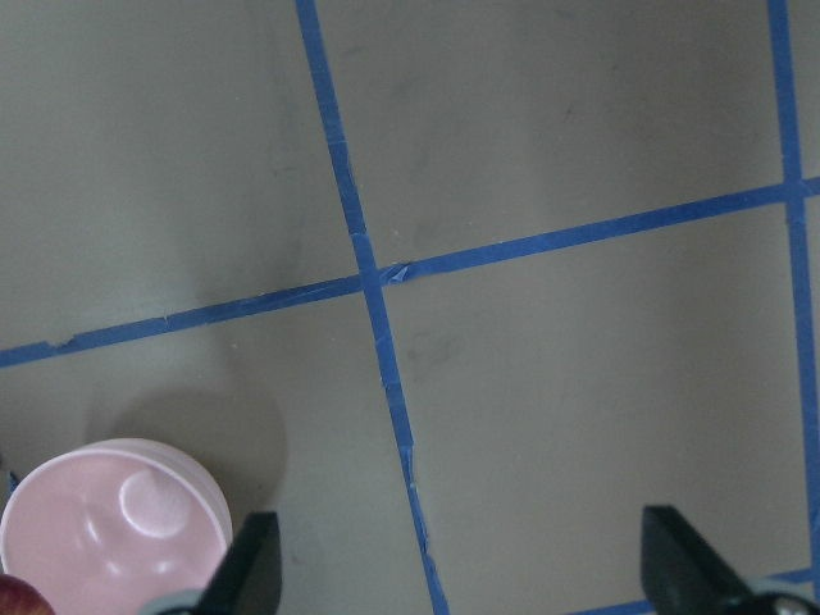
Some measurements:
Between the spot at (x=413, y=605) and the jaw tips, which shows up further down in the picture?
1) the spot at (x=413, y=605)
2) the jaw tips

1

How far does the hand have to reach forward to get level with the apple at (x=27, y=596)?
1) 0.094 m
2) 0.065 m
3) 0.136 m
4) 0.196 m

2

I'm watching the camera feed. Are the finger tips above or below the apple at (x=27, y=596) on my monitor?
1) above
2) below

1

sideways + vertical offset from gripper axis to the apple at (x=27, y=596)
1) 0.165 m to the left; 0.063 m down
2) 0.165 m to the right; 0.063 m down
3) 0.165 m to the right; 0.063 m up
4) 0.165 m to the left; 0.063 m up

1

